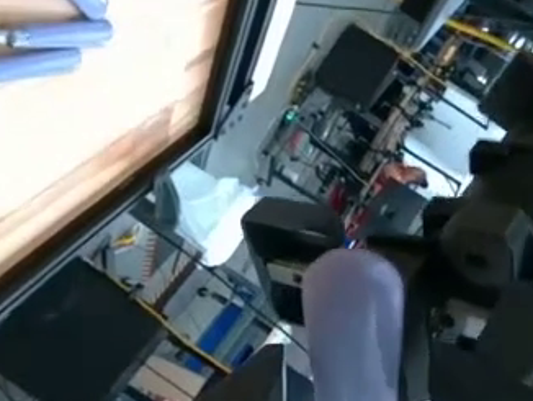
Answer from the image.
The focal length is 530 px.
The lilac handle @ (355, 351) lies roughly 1.4 cm from the fingertips.
